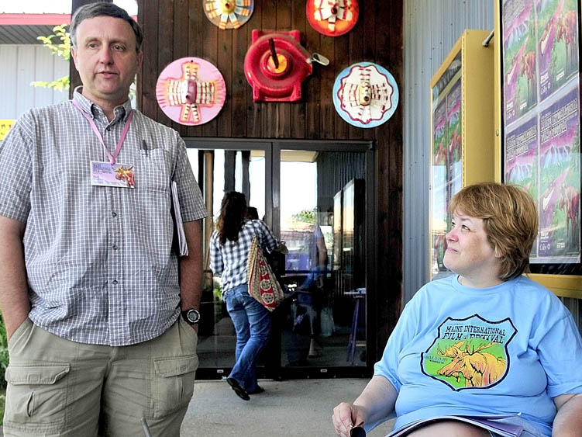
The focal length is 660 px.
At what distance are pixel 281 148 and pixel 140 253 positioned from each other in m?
3.36

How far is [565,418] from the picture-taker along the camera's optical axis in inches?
51.6

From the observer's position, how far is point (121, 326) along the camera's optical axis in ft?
5.17

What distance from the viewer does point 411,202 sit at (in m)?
4.58

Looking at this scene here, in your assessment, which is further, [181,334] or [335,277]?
[335,277]

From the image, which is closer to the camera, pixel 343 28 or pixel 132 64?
pixel 132 64

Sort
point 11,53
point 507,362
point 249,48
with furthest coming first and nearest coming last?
point 249,48 > point 11,53 > point 507,362

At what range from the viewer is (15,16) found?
3972mm

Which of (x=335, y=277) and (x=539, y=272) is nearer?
(x=539, y=272)

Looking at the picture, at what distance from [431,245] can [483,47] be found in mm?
1118

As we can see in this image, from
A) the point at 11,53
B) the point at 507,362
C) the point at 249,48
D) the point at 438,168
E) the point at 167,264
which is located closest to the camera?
the point at 507,362

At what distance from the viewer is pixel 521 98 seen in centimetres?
208

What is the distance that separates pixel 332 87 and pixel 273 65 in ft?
1.58

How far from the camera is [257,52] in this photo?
4784mm

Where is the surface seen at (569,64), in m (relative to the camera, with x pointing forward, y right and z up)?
(1.74, 0.74, 0.41)

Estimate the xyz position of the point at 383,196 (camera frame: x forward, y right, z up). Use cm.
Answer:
(493, 69, 16)

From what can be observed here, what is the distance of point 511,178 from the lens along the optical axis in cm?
218

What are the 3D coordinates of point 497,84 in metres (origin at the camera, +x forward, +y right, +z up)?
(2.31, 0.73, 0.47)

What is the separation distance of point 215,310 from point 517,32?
3.41 meters

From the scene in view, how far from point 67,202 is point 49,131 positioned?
7.3 inches

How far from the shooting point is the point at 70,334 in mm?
1538

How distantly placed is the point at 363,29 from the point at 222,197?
65.1 inches

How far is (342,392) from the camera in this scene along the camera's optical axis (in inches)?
177
